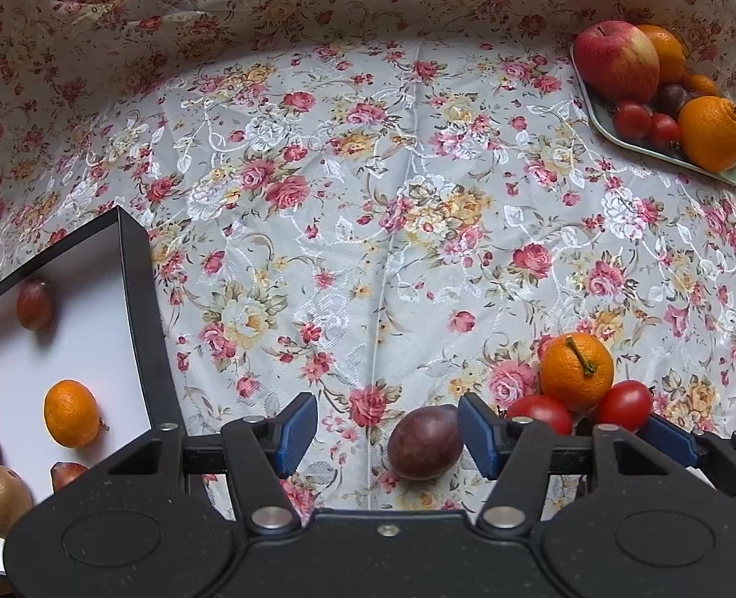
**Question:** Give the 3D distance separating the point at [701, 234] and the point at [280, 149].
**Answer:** 13.0 in

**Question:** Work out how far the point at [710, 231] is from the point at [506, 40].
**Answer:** 9.8 in

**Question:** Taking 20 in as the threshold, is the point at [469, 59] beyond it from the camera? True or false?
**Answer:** false

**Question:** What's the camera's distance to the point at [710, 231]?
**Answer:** 8.9 in

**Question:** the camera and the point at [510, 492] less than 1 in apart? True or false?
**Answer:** false

